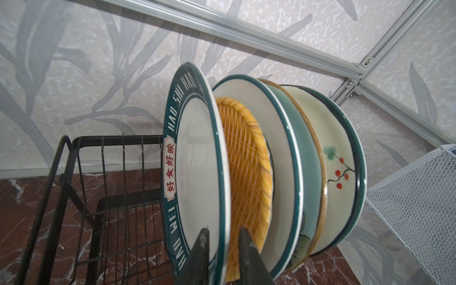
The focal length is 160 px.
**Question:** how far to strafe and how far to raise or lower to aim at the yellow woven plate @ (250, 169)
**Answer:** Right 2.2 cm, up 1.1 cm.

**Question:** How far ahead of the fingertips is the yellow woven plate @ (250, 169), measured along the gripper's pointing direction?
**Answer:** 4.6 cm.

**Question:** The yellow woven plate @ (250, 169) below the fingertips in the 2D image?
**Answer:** No.

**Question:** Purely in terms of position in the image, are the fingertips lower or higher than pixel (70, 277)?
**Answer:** Higher.

